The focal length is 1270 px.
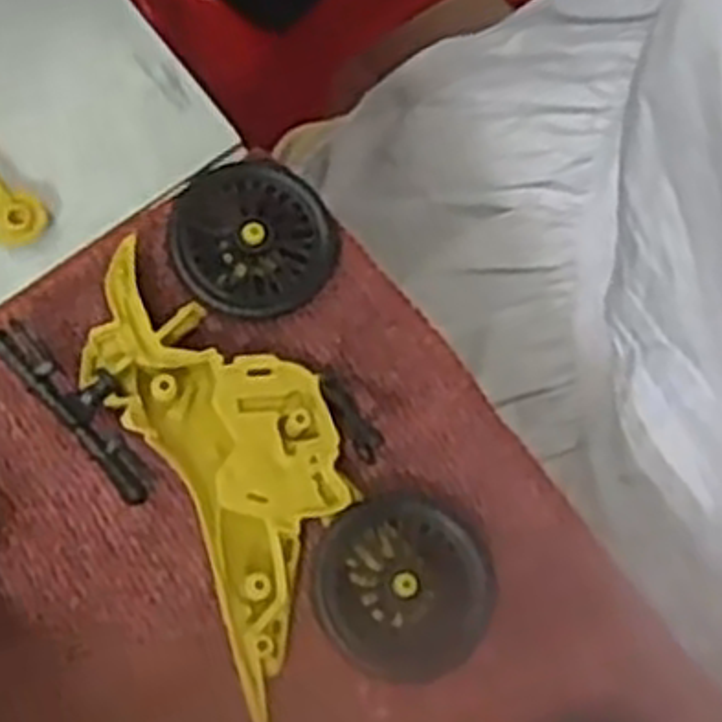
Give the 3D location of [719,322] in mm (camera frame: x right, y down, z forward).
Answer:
(81, -9, 303)

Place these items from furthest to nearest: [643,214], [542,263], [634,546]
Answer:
1. [542,263]
2. [634,546]
3. [643,214]

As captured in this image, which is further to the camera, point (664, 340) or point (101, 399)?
point (664, 340)

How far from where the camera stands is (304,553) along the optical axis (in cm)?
27.7

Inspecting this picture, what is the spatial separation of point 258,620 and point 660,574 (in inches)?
4.91

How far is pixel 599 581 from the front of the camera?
0.941 feet

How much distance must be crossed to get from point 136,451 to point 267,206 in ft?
0.21

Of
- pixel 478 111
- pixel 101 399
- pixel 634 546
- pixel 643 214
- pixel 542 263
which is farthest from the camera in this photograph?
pixel 478 111

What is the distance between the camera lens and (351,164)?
483 mm

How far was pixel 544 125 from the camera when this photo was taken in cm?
41.3

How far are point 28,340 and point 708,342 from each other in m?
0.16

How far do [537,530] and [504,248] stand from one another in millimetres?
133

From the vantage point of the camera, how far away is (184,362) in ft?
0.92

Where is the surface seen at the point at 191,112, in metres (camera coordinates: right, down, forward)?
(-0.043, -0.063, 0.316)

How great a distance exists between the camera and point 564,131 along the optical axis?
1.332 ft

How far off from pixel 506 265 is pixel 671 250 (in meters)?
0.10

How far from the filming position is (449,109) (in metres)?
0.45

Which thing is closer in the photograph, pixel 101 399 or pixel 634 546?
pixel 101 399

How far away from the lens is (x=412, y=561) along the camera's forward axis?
278mm

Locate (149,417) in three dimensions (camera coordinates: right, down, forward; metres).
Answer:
(-0.046, 0.012, 0.276)

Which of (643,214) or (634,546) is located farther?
(634,546)

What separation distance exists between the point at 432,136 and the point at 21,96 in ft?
0.56

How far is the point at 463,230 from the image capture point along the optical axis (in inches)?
16.22
